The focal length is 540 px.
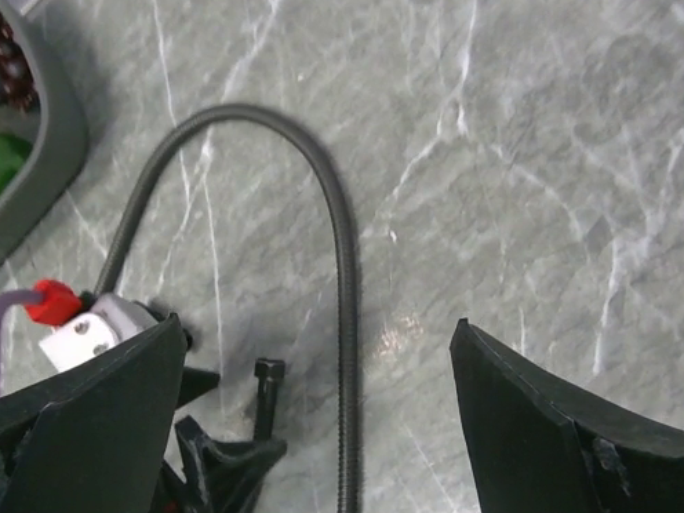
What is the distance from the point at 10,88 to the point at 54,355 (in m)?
0.381

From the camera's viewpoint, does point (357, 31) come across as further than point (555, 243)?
Yes

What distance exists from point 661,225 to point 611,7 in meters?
0.143

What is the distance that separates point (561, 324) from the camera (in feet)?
1.108

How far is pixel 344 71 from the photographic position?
0.420 meters

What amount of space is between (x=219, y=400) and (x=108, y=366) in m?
0.343

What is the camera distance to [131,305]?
0.283m

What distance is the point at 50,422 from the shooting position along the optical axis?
81mm

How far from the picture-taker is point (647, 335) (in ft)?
1.044

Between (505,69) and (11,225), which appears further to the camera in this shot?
(11,225)

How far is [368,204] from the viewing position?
0.398m

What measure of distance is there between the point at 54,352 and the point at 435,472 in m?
0.245

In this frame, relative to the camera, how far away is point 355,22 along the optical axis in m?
0.420

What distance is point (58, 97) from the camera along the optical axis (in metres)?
0.485

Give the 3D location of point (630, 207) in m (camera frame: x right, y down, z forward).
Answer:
(0.175, -0.030, 0.330)

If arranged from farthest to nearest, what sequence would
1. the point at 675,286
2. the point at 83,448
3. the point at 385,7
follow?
1. the point at 385,7
2. the point at 675,286
3. the point at 83,448

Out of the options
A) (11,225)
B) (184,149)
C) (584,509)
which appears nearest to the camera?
(584,509)

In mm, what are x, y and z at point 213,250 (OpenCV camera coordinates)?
(-108, -5, 452)

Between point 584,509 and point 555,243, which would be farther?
point 555,243

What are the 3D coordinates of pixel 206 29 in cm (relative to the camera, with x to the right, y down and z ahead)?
(-12.0, -20.1, 48.0)

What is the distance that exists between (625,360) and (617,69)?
180 mm

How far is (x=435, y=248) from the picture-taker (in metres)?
0.376

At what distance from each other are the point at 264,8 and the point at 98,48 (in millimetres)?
192
